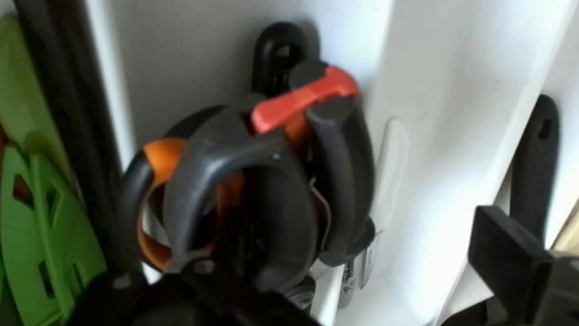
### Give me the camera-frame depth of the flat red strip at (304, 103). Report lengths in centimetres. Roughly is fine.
Around 13 cm.

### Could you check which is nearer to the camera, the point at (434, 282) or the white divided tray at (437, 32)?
The white divided tray at (437, 32).

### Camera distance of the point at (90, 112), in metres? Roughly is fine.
Around 0.14 m.

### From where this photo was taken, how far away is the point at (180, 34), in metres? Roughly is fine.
Around 0.16 m.

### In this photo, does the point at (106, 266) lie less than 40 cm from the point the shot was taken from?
Yep.

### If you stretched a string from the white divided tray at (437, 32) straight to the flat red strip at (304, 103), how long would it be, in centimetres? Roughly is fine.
Around 13 cm.

